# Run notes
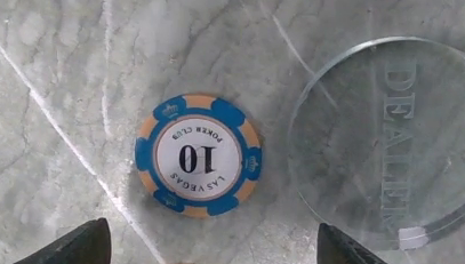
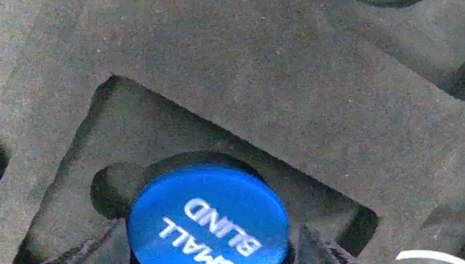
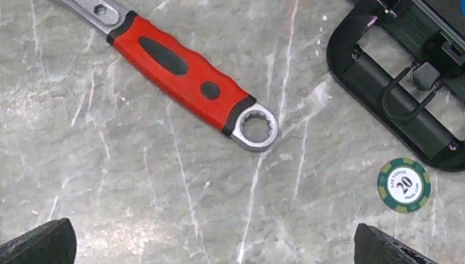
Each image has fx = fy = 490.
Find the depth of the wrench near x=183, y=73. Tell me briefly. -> Measured from the camera, the wrench near x=183, y=73 is 34.2cm away.
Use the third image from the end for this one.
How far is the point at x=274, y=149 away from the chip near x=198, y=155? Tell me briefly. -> The vector from the point at x=274, y=149 to the chip near x=198, y=155 has a length of 2.4cm.
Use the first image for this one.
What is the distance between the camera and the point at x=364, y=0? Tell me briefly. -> Relative to the camera, the point at x=364, y=0 sits at a depth of 14.0cm.
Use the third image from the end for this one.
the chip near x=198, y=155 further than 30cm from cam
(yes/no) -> No
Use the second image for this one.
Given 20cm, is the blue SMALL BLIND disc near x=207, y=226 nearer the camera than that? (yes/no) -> Yes
